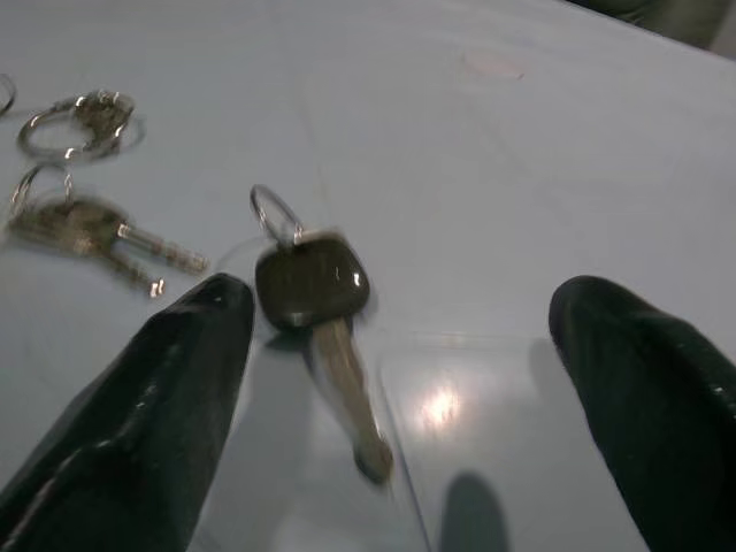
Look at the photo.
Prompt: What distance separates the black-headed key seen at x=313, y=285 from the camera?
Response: Estimated at 13.2cm.

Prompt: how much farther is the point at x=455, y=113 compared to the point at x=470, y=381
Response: 12.9cm more distance.

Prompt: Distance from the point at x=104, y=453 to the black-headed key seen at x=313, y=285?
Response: Approximately 8.1cm.

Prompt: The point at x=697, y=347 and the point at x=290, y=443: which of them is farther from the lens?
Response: The farther one is the point at x=290, y=443.

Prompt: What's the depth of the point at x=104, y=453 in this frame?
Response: 5.5cm from the camera.

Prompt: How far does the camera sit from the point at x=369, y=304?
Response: It's roughly 14.2cm from the lens.

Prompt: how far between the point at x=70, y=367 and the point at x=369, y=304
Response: I'd say 8.0cm.

